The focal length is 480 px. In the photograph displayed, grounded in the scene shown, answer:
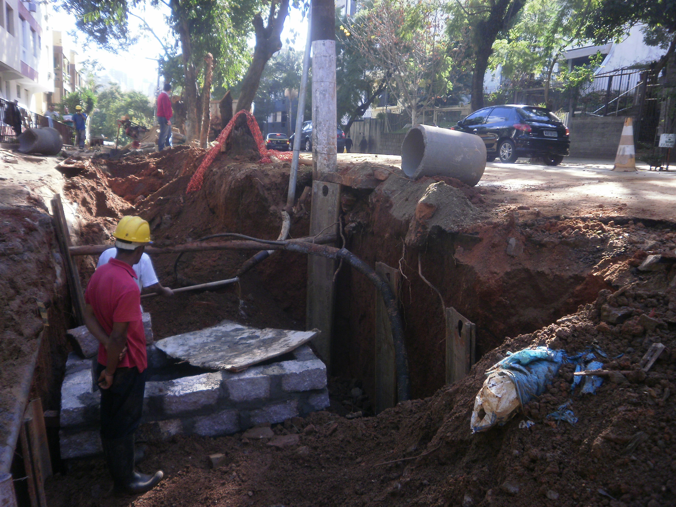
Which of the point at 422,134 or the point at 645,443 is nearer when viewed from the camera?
the point at 645,443

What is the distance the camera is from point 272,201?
24.2 feet

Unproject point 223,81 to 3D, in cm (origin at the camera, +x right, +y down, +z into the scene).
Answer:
(-460, -692, 1920)

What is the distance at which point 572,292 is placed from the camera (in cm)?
334

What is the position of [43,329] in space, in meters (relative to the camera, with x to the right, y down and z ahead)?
(-2.11, 0.55, 3.43)

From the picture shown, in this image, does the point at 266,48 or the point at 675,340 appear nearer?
the point at 675,340

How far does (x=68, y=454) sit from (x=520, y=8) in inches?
745

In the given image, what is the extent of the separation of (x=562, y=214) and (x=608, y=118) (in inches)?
623

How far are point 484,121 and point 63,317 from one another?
1140 centimetres

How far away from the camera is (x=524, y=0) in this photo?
16.5m

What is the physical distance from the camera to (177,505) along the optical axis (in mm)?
2984

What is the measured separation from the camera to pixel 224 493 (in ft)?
9.86

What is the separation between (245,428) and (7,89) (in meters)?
25.7

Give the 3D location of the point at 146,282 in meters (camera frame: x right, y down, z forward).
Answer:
(-1.55, 0.24, 3.89)

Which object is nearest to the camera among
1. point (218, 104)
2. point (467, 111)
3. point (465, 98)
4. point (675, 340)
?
point (675, 340)

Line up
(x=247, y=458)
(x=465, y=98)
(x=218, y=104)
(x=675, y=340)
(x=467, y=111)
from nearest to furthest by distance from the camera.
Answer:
(x=675, y=340), (x=247, y=458), (x=218, y=104), (x=467, y=111), (x=465, y=98)

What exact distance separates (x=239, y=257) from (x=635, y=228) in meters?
5.26

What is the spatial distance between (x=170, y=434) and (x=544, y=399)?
2731 mm

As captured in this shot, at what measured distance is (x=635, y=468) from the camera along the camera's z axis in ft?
5.73

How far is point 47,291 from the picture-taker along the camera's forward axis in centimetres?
394

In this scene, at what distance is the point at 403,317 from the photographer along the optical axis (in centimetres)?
494

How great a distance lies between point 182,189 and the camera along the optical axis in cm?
977

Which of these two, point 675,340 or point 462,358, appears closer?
point 675,340
